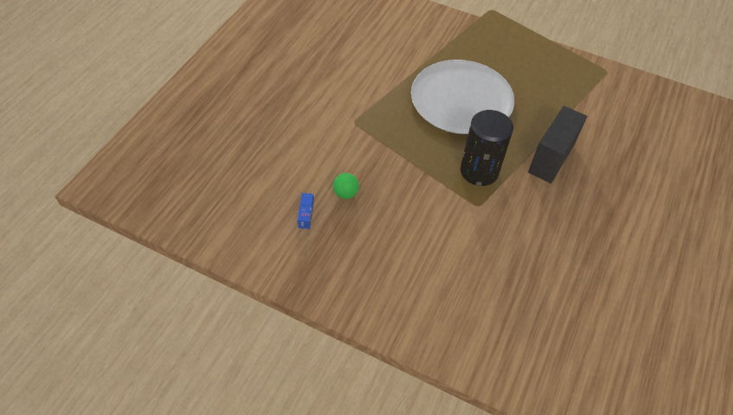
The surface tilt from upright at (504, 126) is 90°.
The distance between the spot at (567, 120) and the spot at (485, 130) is 6.8 inches.
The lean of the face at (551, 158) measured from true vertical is 0°.
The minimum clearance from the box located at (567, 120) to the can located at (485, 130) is 2.0 inches.
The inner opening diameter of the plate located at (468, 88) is 7.4 inches.
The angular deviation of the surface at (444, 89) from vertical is 90°.
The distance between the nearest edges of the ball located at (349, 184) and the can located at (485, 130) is 7.0 inches.
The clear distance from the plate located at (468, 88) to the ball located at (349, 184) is 7.4 inches.
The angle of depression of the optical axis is 55°.
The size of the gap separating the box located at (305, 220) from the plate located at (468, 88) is 10.2 inches.
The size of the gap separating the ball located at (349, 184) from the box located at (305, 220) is 1.3 inches.
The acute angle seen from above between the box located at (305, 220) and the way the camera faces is 2°.
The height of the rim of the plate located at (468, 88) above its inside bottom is 0.4 inches.
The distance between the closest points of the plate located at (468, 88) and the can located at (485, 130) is 1.6 inches.
